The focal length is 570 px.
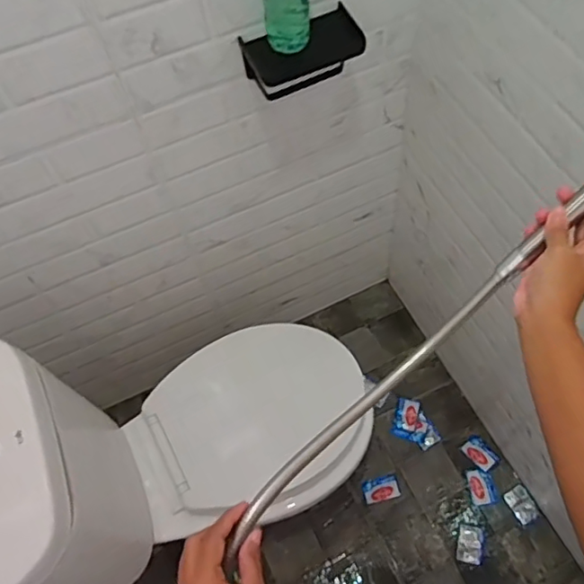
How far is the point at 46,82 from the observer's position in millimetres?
824

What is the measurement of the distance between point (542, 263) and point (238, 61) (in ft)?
2.071

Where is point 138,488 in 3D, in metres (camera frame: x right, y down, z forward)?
(-0.279, 0.361, 1.036)

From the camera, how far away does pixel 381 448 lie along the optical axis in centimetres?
142.2

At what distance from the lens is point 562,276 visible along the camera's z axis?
0.447 metres

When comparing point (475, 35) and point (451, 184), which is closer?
point (475, 35)

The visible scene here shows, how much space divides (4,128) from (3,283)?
32.8 cm

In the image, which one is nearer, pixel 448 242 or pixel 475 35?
pixel 475 35

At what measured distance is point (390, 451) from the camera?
4.644 feet

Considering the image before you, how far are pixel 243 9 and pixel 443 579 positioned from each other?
1.226m

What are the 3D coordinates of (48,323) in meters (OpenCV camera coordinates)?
(-0.499, 0.070, 1.215)

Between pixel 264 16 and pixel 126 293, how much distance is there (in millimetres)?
648

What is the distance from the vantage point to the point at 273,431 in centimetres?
111.5

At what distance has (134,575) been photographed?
3.088ft

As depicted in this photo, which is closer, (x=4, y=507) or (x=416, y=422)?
(x=4, y=507)

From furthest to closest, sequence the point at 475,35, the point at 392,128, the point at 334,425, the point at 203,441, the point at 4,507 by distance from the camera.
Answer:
1. the point at 392,128
2. the point at 203,441
3. the point at 475,35
4. the point at 4,507
5. the point at 334,425

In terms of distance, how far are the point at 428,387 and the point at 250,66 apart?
37.40 inches

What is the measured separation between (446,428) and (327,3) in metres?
1.022

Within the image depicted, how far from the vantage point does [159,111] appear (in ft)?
3.047

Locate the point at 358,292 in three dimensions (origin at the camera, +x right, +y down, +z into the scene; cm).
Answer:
(19.2, 0.3, 162.4)

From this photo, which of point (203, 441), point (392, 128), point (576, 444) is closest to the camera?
point (576, 444)

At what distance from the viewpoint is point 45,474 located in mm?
737

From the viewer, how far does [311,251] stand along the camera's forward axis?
1435 mm
